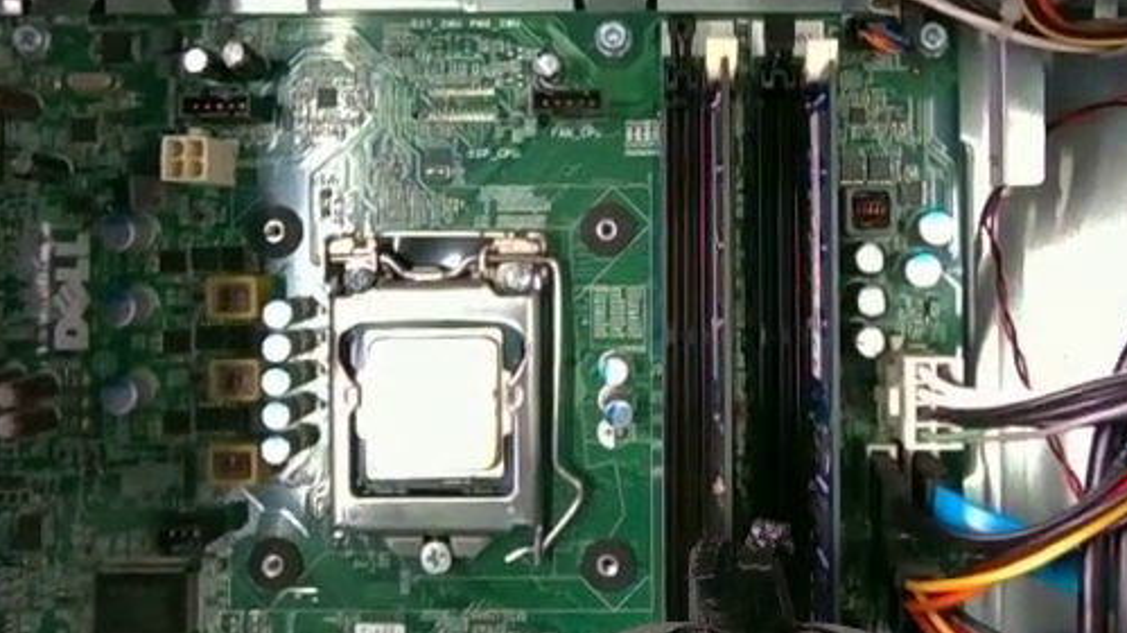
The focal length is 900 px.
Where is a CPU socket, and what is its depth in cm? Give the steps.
Location: (446, 342)
Edge pixels: (443, 236), (443, 532)
Span in pixels = 532 - 236 = 296 px
True span: about 6.5 cm
Depth = focal length * true span / span in pixels = 900 * 6.5 / 296 = 19.8 cm
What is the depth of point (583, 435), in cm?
20.1
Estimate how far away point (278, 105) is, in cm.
20.3
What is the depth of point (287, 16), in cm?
20.3
